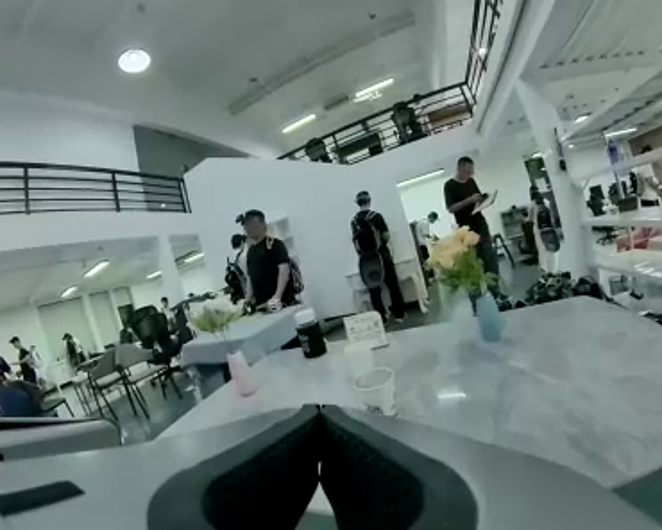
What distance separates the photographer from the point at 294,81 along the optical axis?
574.0 centimetres

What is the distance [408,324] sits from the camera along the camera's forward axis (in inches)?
121.40

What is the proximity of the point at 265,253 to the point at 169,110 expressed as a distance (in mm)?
4663

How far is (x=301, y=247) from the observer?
4069mm

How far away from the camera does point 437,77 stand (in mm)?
5014

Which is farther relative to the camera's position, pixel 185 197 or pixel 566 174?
pixel 185 197

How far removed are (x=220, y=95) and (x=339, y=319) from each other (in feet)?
18.537

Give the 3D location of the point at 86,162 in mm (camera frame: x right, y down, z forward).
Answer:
(-3824, -1674, 3237)

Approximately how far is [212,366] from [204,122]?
19.190 ft

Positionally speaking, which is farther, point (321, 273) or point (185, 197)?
point (185, 197)

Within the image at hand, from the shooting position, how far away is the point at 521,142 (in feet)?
14.719

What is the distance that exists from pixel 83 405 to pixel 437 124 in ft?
24.228

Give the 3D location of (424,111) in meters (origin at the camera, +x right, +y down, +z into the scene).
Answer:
(1.856, -3.023, 4.828)

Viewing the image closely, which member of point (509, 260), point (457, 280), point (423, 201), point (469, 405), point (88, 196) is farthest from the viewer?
point (423, 201)

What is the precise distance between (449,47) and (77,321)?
8391 millimetres

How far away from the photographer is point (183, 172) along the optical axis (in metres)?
5.082

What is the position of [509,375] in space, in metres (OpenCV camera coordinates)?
(0.347, 0.210, 0.449)

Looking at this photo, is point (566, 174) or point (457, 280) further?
point (566, 174)

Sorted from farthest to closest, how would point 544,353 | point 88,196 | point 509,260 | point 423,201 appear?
point 423,201
point 509,260
point 88,196
point 544,353

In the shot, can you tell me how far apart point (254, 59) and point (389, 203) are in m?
4.237

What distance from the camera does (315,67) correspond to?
5.351 meters

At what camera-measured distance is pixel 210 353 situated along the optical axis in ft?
5.252

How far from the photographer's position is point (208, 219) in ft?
15.070
